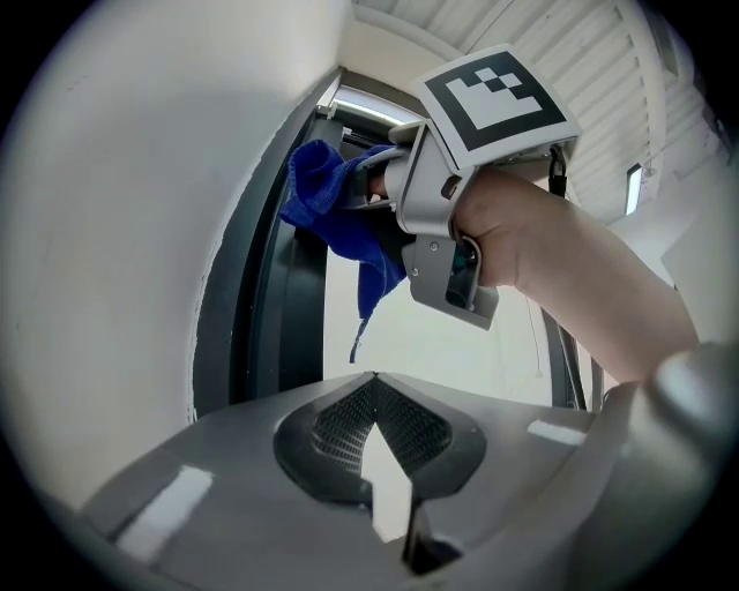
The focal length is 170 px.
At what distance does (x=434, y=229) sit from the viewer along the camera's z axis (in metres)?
0.10

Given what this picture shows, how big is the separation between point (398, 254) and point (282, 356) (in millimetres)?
121

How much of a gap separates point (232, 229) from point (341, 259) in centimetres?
15.3

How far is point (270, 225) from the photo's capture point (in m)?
0.15

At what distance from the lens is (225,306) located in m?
0.10

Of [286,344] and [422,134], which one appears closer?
[422,134]

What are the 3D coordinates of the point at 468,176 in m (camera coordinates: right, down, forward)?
(0.052, -0.063, 0.078)

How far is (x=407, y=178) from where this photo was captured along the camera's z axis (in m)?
0.10

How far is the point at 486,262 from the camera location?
11.0cm

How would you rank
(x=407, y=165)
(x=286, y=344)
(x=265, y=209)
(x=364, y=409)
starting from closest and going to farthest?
(x=364, y=409)
(x=407, y=165)
(x=286, y=344)
(x=265, y=209)

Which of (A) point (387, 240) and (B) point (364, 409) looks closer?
(B) point (364, 409)

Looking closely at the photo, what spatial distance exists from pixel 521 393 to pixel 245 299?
0.58 metres

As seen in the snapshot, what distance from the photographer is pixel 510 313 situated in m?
0.40

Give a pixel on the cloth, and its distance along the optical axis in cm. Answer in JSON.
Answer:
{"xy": [333, 214], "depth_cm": 14.3}

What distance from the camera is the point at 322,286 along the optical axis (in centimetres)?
14.5

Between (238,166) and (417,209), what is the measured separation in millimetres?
173

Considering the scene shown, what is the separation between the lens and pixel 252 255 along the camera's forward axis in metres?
0.12

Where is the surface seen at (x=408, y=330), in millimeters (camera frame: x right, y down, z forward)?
(54, 59, 259)
